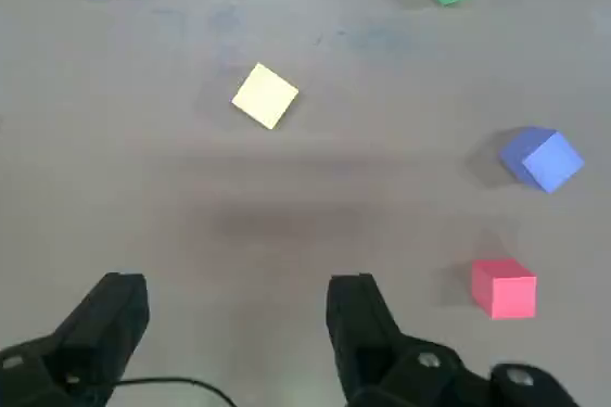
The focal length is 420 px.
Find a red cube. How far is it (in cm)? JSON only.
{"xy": [504, 287], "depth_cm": 57.1}
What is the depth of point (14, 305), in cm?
63.8
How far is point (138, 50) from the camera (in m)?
0.57
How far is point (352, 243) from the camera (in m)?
0.62
